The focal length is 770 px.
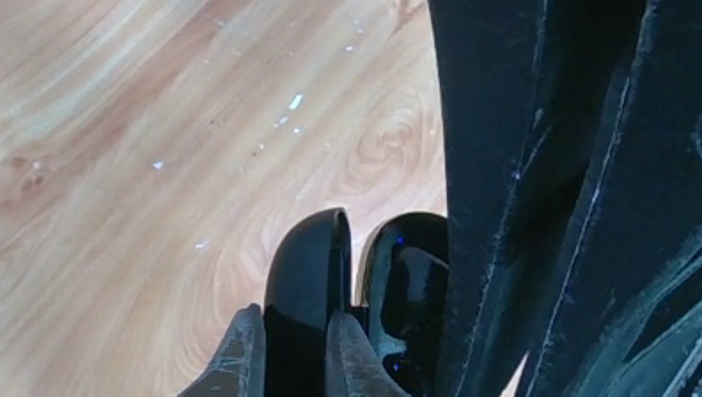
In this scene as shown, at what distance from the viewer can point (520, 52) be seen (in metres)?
0.098

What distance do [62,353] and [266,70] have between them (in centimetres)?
15.6

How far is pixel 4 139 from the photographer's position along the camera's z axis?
318mm

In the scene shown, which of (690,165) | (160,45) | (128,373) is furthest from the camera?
(160,45)

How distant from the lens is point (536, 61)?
9.7cm

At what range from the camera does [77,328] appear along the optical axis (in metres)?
0.315

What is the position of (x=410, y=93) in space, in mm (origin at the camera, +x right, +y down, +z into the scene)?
(28, -51, 378)

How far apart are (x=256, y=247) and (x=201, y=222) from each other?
27 mm

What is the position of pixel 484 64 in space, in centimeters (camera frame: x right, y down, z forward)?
(1.7, -1.7, 10.3)

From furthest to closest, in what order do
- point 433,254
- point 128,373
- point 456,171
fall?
point 128,373 > point 433,254 > point 456,171

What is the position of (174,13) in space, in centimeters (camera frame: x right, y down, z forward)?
(-8.1, -8.4, 34.9)

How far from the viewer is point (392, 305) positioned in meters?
0.150

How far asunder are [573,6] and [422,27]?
0.977 ft

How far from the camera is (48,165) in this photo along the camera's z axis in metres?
0.322

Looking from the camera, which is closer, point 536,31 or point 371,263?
point 536,31

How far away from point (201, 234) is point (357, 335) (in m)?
0.217

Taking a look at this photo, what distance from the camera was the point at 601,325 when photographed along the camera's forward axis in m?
0.109

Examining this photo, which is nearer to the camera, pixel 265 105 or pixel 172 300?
pixel 172 300

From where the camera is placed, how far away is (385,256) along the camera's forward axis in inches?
6.03

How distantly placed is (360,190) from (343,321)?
226 mm

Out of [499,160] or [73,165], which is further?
[73,165]

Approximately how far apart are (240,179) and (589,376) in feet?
0.815

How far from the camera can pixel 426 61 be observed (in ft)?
1.257
